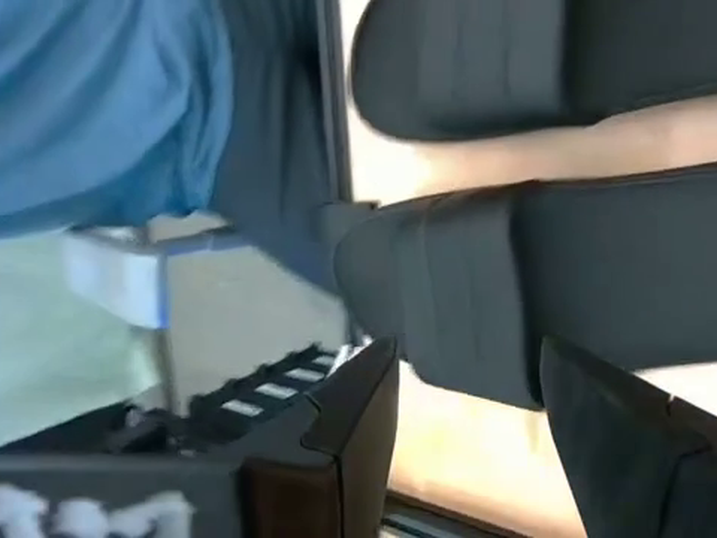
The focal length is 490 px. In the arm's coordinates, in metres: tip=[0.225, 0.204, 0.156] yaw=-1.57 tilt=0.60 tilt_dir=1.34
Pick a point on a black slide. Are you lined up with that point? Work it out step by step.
Black slide: pixel (616, 269)
Spot straight below the gripper: (610, 255)
Gap right in the image ≈ 0.003 m
Gap up in the image ≈ -0.007 m
Image right, in the arm's axes = (cos(yaw), sin(yaw)) = (cos(-1.57), sin(-1.57)) = (0.001, -1.000)
Image up, in the arm's axes = (-sin(yaw), cos(yaw)) = (1.000, 0.001)
Move = gap right × image right + gap up × image up = 0.003 × (0.001, -1.000) + (-0.007) × (1.000, 0.001) = (-0.007, -0.003) m
Target = tip + move = (0.225, 0.204) + (-0.007, -0.003) = (0.218, 0.201) m
Distance to move = √((-0.007)² + (-0.003)²) = 0.008 m
Lined up (within 0.02 m)? 0.008 < 0.02, so yes
